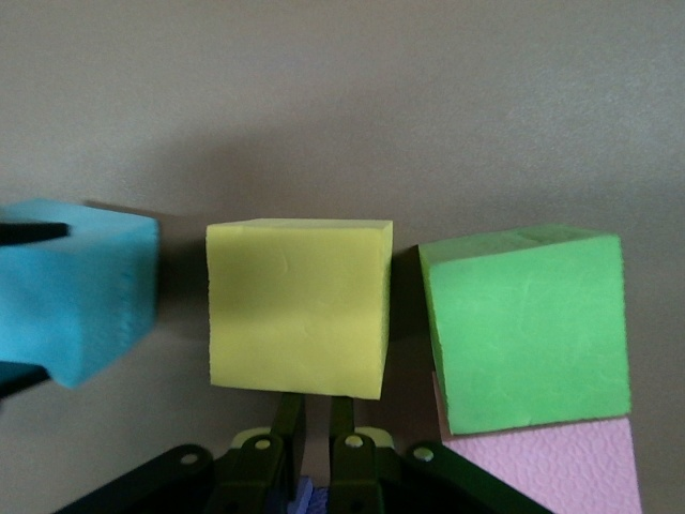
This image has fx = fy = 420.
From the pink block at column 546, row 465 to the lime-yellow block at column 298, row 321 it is 96mm.
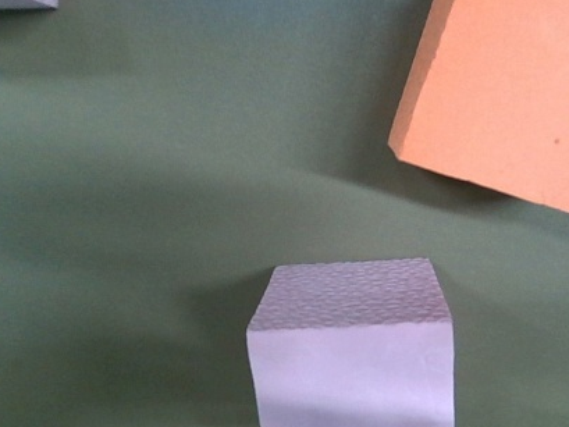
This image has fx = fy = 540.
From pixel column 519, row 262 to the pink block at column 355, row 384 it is 92mm.
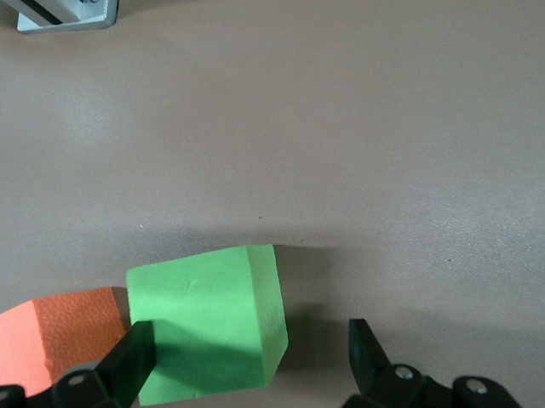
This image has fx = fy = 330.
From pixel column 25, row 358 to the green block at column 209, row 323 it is 97mm.
